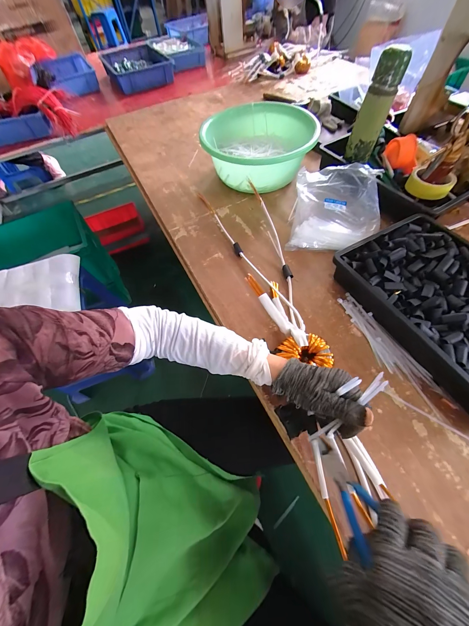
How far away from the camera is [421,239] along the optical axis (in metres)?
0.452

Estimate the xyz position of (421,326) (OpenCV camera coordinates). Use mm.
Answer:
(304, 22, 374)

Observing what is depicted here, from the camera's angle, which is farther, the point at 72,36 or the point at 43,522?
the point at 72,36

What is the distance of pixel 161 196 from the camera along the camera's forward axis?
664 mm

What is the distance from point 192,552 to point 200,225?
0.668 meters

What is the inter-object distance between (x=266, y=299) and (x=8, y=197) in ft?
7.966

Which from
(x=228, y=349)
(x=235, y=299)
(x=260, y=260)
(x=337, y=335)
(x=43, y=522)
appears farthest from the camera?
(x=260, y=260)

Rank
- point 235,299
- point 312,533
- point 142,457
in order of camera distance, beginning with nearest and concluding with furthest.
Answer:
point 142,457 → point 235,299 → point 312,533

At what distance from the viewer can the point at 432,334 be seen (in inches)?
14.95

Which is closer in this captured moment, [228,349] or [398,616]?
[398,616]

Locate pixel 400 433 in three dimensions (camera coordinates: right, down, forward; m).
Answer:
(0.253, 0.185, 0.352)

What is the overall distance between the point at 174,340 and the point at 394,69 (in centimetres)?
71.0

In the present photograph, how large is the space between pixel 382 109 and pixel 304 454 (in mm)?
751

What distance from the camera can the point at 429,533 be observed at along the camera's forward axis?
0.609 ft

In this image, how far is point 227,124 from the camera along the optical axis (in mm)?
674

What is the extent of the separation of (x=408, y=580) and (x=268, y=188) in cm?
72.0

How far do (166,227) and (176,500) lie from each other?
57.9 centimetres

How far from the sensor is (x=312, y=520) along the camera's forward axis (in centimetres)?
83.0

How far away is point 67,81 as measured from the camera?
1.159m

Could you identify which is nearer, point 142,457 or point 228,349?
point 228,349

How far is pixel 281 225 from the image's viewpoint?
58.5 cm

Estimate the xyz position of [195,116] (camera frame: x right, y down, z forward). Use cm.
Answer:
(-15.5, -77.1, 90.5)

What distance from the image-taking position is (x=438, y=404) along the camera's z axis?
1.200 ft
